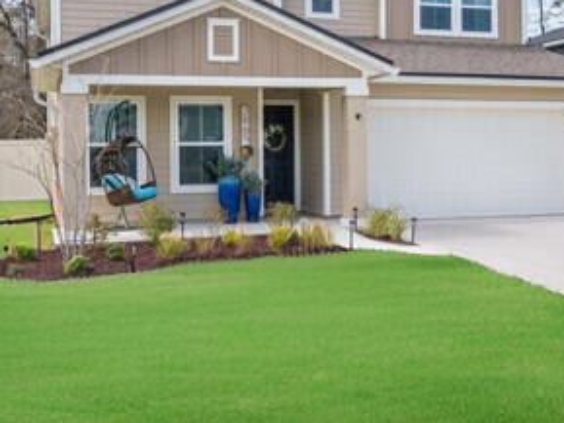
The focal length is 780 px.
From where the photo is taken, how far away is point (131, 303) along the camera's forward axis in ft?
25.5

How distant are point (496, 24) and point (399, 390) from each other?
13.6 meters

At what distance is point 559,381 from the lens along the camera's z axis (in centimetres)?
508

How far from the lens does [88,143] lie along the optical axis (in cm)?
1242

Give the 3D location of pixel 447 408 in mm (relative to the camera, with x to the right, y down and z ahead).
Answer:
(981, 1157, 4635)

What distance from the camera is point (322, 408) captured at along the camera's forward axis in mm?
4658

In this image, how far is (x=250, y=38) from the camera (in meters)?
12.4

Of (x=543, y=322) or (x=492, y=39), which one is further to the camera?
(x=492, y=39)

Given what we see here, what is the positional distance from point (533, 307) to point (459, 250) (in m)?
3.49

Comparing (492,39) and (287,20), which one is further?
(492,39)

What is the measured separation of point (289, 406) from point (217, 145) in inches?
393

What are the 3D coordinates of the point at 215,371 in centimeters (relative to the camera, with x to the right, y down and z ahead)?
(-44, 108, 543)

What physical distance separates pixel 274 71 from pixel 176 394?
8366 mm

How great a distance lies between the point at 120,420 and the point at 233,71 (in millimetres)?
8527

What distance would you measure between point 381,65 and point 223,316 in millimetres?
7039

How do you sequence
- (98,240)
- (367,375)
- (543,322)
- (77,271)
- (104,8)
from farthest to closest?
(104,8) > (98,240) > (77,271) > (543,322) > (367,375)

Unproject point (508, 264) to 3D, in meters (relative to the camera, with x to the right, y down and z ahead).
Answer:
(2.84, 0.66, 9.66)

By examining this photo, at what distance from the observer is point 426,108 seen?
1429cm

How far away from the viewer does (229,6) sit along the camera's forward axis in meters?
12.2

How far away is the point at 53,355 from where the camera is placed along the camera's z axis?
592 cm

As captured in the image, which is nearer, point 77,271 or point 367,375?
point 367,375

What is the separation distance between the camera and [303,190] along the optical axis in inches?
610

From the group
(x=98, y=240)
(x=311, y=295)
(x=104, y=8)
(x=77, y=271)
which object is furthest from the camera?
(x=104, y=8)
